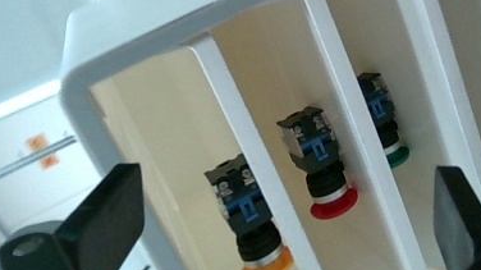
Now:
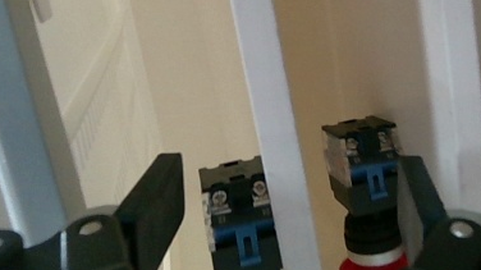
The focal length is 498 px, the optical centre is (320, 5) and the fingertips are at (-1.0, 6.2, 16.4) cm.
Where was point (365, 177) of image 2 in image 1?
[311, 148]
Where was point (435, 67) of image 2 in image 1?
[332, 76]
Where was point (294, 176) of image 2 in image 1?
[266, 161]
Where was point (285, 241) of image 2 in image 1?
[271, 200]
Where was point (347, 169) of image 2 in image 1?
[298, 146]
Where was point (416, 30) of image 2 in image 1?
[317, 56]
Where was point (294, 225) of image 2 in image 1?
[274, 190]
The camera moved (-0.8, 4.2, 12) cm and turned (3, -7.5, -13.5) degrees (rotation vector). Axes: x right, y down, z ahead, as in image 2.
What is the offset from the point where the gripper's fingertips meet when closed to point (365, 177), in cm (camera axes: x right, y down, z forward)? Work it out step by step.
Match in image 1: (311, 148)
Lens distortion: small
Without the rotation = (311, 148) rotated by (-3, 7.5, 13.5) degrees = (339, 178)
Shift in x = 339 − 365 = -26 px
Pixels from centre = 339 − 320 = 19 px
Depth = (focal length × move right − pixels from centre × move ahead) ÷ shift = (498 × (-0.8) − 19 × 12) ÷ (-26) = (-398.4 − 228) ÷ (-26) = -626.4 ÷ (-26) = 24.1 cm
Right of the camera = (x − centre x) × depth ÷ focal length = (365 − 320) × 24.1 ÷ 498 = 2.2 cm
Down from the camera = (y − centre y) × depth ÷ focal length = (177 − 5) × 24.1 ÷ 498 = 8.3 cm
From the fingertips = (right, down, depth) − fingertips = (2.2, 8.3, 24.1) − (-1.0, 6.2, 16.4) = (3.2, 2.1, 7.7) cm
Between the fingers? no
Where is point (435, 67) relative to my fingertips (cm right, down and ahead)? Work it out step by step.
Match in image 1: (332, 76)
Lens distortion: small
Without the rotation = (332, 76) rotated by (-3, 7.5, 13.5) degrees = (377, 112)
Shift in x = 377 − 435 = -58 px
Pixels from centre = 377 − 320 = 57 px
Depth = (focal length × move right − pixels from centre × move ahead) ÷ shift = (498 × (-0.8) − 57 × 12) ÷ (-58) = (-398.4 − 684) ÷ (-58) = -1082.4 ÷ (-58) = 18.7 cm
Right of the camera = (x − centre x) × depth ÷ focal length = (435 − 320) × 18.7 ÷ 498 = 4.3 cm
Down from the camera = (y − centre y) × depth ÷ focal length = (67 − 5) × 18.7 ÷ 498 = 2.3 cm
From the fingertips = (right, down, depth) − fingertips = (4.3, 2.3, 18.7) − (-1.0, 6.2, 16.4) = (5.3, -3.9, 2.3) cm
Between the fingers? no
